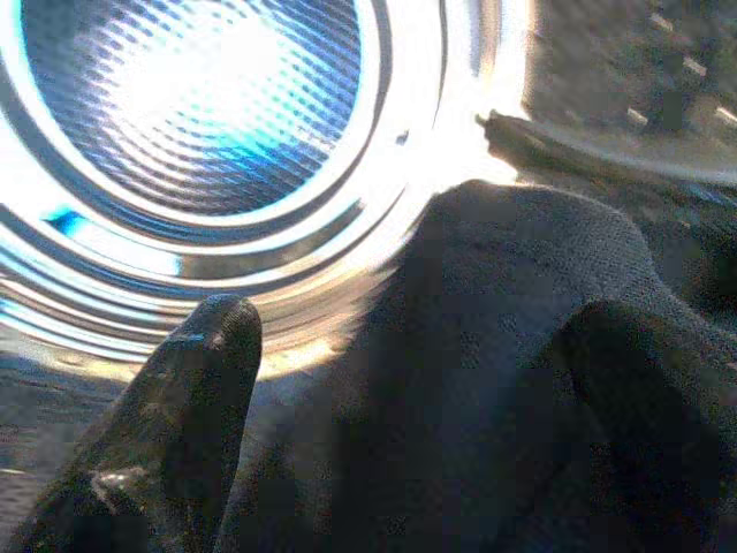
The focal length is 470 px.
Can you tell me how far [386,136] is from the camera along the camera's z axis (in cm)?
47.9

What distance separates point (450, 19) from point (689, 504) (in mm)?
467

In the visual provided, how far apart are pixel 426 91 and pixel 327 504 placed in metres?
0.434

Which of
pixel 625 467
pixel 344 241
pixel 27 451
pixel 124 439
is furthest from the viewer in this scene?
pixel 344 241

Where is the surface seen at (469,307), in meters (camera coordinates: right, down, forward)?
(0.021, 0.007, 0.103)

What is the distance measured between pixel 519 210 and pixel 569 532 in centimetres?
6.6

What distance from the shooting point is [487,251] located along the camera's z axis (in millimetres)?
107

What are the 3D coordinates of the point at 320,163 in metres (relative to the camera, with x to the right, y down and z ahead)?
(-0.052, -0.113, 0.471)

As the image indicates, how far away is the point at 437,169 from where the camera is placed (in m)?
0.488

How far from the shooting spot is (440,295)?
4.27 inches

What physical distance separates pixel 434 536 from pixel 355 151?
429 millimetres

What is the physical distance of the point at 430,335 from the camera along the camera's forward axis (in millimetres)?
104

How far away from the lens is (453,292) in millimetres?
106

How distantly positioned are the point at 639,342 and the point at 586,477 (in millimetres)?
25

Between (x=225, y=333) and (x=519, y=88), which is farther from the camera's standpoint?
(x=519, y=88)

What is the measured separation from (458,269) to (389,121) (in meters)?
0.398

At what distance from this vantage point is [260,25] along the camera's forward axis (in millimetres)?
426

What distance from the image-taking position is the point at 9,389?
36.9 cm

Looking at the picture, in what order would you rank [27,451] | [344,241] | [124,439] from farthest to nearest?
[344,241] > [27,451] > [124,439]

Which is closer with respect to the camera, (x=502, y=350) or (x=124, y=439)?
(x=124, y=439)

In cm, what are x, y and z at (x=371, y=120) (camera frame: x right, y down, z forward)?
(-0.1, -15.6, 47.3)

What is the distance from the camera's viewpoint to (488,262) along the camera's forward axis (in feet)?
0.346

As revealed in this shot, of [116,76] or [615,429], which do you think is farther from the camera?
[116,76]
